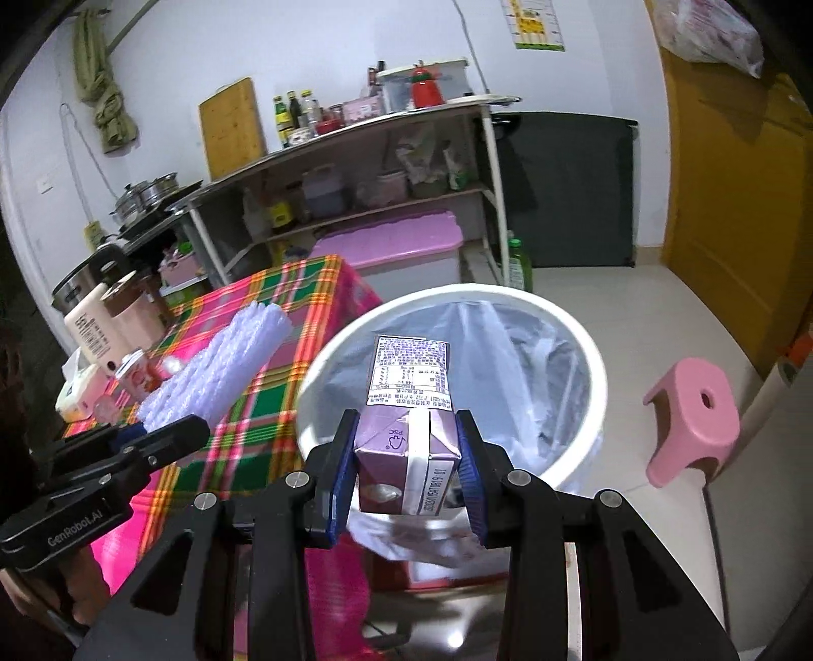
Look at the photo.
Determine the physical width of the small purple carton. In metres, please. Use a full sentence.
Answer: The physical width of the small purple carton comes out to 0.034 m.
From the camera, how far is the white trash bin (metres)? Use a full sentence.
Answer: Seen from the camera, the white trash bin lies at a depth of 0.304 m.
